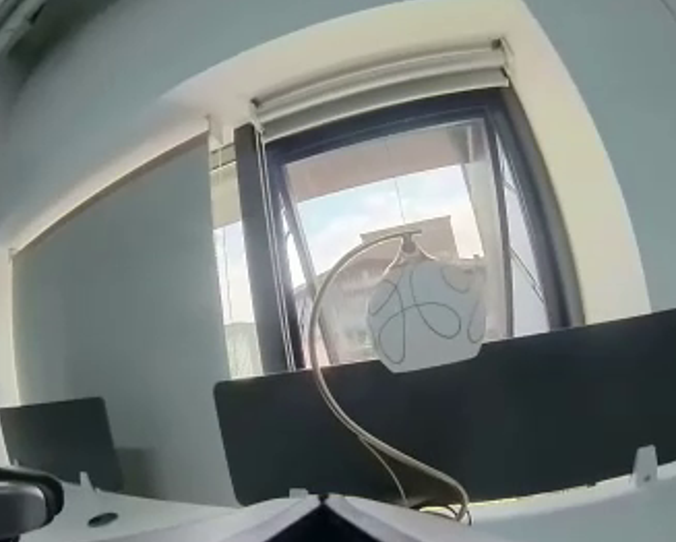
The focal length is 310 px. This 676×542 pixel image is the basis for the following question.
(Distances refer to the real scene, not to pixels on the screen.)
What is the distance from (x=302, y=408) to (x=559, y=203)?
28.97 inches

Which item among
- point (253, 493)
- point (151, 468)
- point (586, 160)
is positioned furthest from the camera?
point (151, 468)

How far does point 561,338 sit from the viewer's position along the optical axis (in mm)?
359

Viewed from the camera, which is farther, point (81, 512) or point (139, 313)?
point (139, 313)

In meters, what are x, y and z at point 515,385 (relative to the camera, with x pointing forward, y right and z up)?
(0.362, 0.239, -0.143)

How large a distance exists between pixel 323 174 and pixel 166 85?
1.620ft

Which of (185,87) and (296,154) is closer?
(185,87)

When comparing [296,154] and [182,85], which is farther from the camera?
[296,154]

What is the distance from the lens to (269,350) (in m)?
0.750

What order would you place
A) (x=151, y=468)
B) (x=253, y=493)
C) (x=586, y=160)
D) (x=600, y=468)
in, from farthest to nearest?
1. (x=151, y=468)
2. (x=586, y=160)
3. (x=253, y=493)
4. (x=600, y=468)

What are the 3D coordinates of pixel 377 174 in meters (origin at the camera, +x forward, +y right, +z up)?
(0.900, 0.110, 0.275)

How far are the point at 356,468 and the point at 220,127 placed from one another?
3.159 ft

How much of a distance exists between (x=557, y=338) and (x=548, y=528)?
25.1 centimetres

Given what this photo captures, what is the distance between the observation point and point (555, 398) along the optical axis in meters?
0.344

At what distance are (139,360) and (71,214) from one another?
68.4 cm

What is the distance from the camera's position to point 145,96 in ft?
2.486

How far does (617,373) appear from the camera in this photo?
0.327m

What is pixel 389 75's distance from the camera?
78.7 centimetres

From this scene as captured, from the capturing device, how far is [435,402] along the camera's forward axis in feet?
1.266

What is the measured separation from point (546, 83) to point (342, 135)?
0.532 metres

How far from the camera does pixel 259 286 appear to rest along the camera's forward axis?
789mm

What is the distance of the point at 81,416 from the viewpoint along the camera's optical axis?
0.579 meters

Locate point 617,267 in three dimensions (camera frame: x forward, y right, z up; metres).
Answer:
(0.478, 0.517, 0.033)
